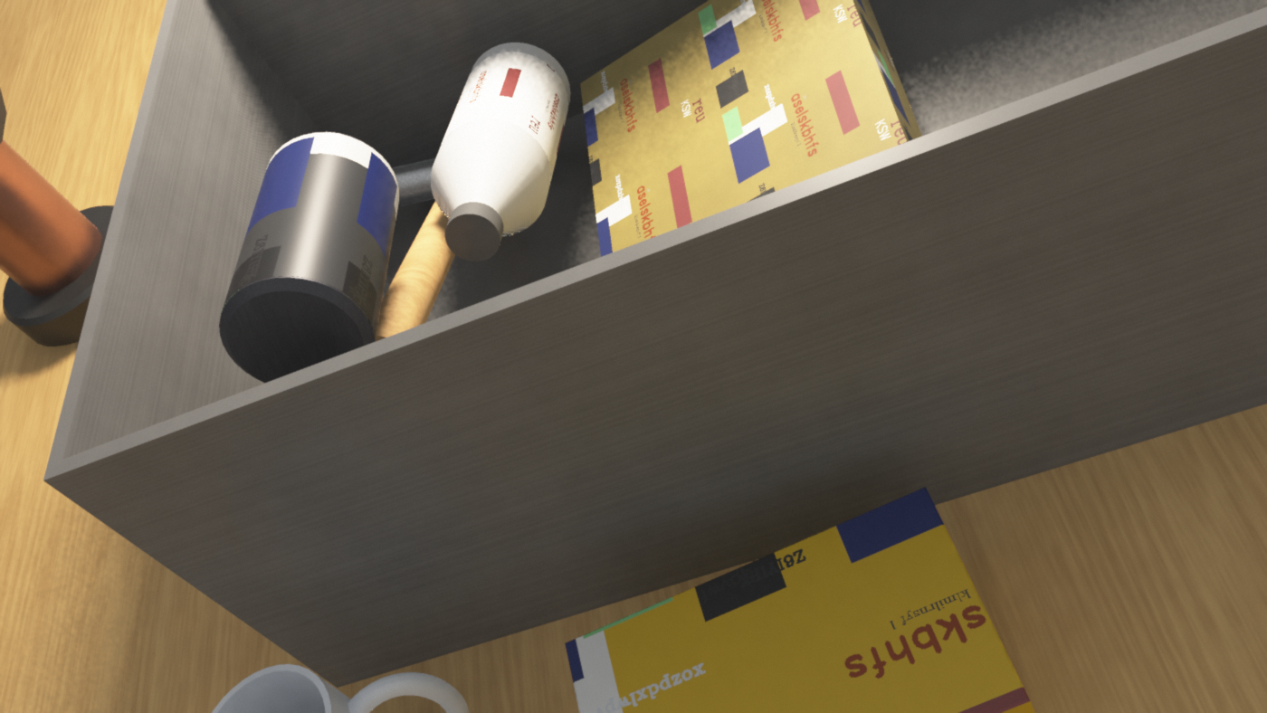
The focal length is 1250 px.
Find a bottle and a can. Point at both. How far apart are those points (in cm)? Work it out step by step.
Bottle: pixel (500, 148), depth ≈ 69.7 cm
Can: pixel (311, 257), depth ≈ 53.6 cm
Gap in the image plane ≈ 9.7 cm
Depth gap = 69.7 - 53.6 = 16.1 cm
Distance = sqrt(gap in the image plane^2 + depth gap^2) = sqrt(9.7^2 + 16.1^2) = 18.8 cm
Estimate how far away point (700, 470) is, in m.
0.56
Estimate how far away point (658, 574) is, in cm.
62.4
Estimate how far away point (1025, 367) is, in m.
0.53
